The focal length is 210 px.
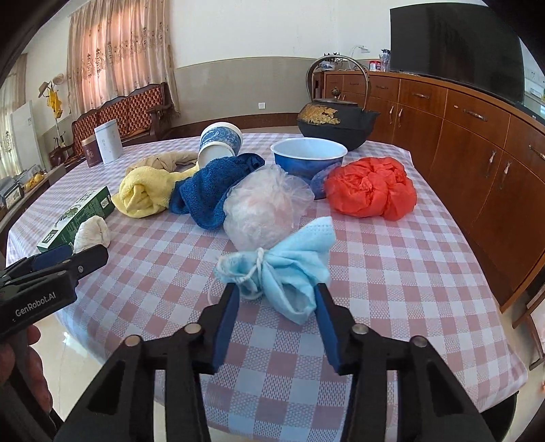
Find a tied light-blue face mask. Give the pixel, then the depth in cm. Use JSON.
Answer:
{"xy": [283, 269], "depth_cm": 11.9}

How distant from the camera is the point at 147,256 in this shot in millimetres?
166

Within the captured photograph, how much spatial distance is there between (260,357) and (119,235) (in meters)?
0.205

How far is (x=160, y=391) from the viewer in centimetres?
8.2

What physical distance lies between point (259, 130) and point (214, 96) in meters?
0.739

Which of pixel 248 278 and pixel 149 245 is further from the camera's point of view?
pixel 149 245

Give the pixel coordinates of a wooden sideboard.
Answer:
[477, 143]

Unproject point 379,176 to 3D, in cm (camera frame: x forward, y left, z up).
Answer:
(17.3, -9.8, 5.4)

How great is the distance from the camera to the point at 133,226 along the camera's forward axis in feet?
0.673

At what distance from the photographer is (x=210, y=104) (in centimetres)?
214.0

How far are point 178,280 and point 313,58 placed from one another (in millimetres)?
2905

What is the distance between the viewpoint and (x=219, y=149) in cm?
26.0

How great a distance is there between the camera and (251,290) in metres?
0.123

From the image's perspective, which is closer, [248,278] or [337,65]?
[248,278]

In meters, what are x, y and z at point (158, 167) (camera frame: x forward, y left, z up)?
(0.276, 0.180, 0.104)

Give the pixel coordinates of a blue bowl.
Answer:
[308,156]

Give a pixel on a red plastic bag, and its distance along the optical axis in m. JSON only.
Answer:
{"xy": [371, 190], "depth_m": 0.174}

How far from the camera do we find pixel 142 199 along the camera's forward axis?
0.186 m

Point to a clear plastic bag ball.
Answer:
(262, 207)

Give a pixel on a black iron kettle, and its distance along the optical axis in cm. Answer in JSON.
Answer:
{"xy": [336, 119], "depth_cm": 30.0}

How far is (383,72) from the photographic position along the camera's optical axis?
943mm

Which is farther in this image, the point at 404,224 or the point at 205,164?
the point at 205,164

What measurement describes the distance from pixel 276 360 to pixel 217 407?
4.3 centimetres
